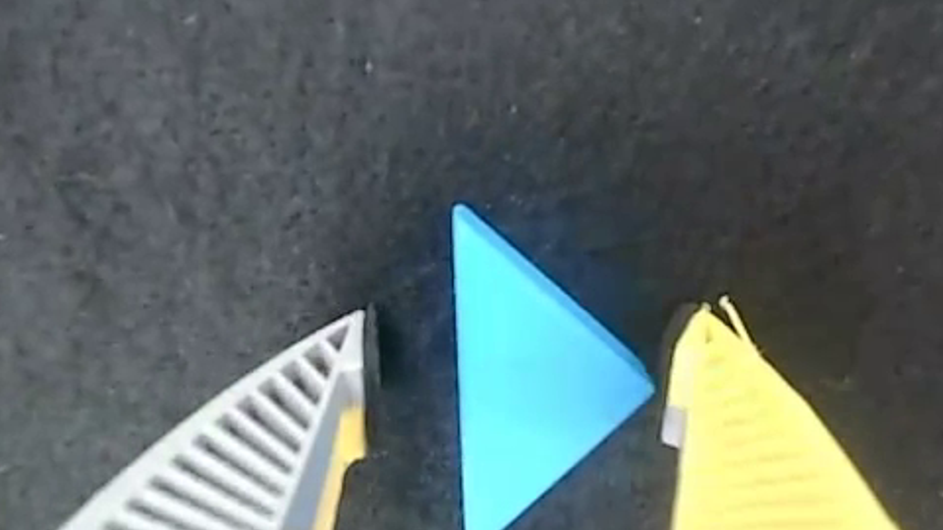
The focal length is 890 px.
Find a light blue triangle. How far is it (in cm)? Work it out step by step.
Location: (533, 403)
Opposite edges: (456, 379), (644, 372)
Size in pixels = √((644 - 456)² + (379 - 372)²) = 188 px
Actual size ≈ 2.5 cm
Distance = focal length × actual size / size in pixels = 890 × 2.5 / 188 = 11.8 cm
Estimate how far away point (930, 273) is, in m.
0.115
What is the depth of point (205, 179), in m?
0.107
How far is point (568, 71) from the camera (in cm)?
10.7
